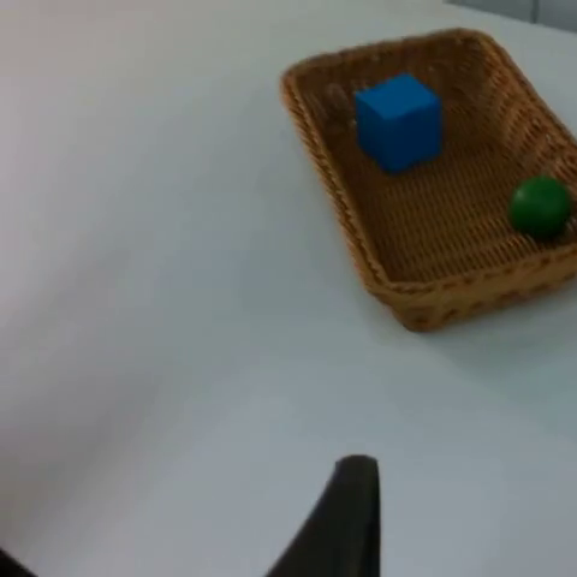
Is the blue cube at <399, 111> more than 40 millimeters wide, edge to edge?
Yep.

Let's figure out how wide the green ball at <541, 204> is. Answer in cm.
4.2 centimeters.

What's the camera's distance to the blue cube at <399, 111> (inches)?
22.0 inches.

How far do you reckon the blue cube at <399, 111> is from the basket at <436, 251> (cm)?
11.6 centimeters.

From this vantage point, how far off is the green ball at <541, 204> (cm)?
51.0 centimeters.

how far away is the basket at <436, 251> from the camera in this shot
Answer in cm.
53.0 centimeters.

